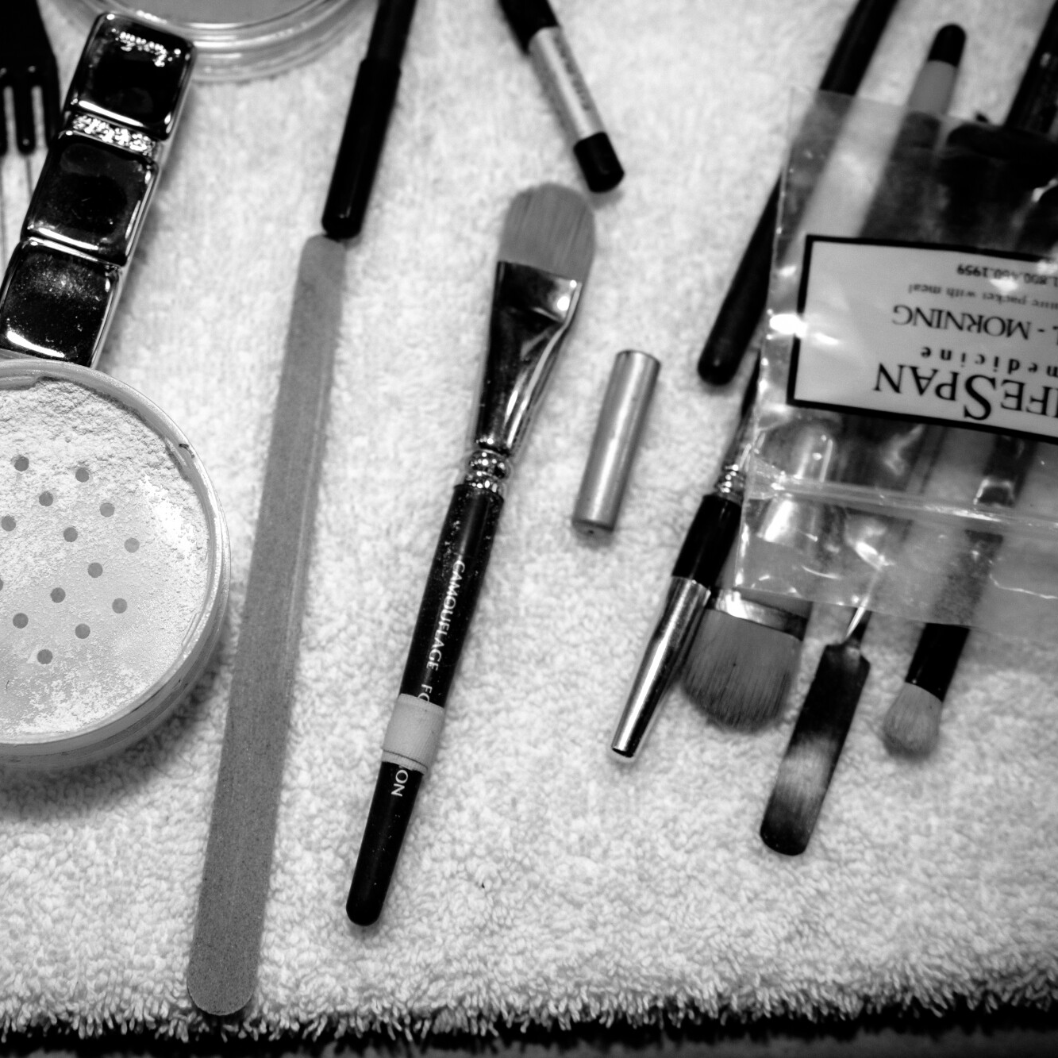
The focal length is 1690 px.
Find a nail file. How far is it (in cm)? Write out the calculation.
Position in the image: (269, 648)
Endpoints: (218, 1010), (320, 236)
Size in the image = √((320 − 218)² + (1010 − 236)²) = 781 px
True size ≈ 17.1 cm
Distance = focal length × true size / size in the image = 1690 × 17.1 / 781 = 37.0 cm
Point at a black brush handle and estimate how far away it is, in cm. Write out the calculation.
Position in the image: (426, 682)
Endpoints: (356, 923), (480, 485)
Size in the image = √((480 − 356)² + (923 − 485)²) = 455 px
True size ≈ 9.9 cm
Distance = focal length × true size / size in the image = 1690 × 9.9 / 455 = 36.8 cm
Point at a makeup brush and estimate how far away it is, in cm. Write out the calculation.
Position in the image: (474, 502)
Endpoints: (359, 921), (563, 191)
Size in the image = √((563 − 359)² + (921 − 191)²) = 758 px
True size ≈ 17.1 cm
Distance = focal length × true size / size in the image = 1690 × 17.1 / 758 = 38.1 cm
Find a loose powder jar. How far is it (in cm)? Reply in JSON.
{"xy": [29, 563], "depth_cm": 35.8}
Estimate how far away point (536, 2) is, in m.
0.416
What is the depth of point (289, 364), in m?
0.392
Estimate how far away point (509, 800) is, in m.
0.376
